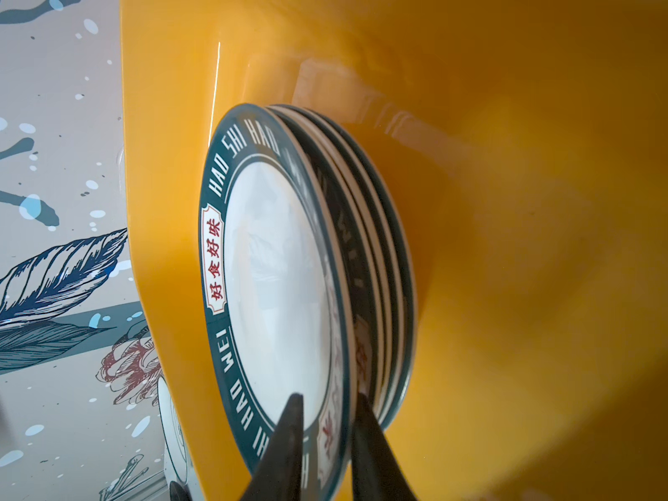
Prompt: side-to-side offset of the plate at pixel x=276, y=296 from fingertips
(Unit: inches)
Response: left 1

Prompt: How far to the side of the end effector does the yellow plastic bin at pixel x=518, y=406 lie? (Unit: inches)
Response: right 3

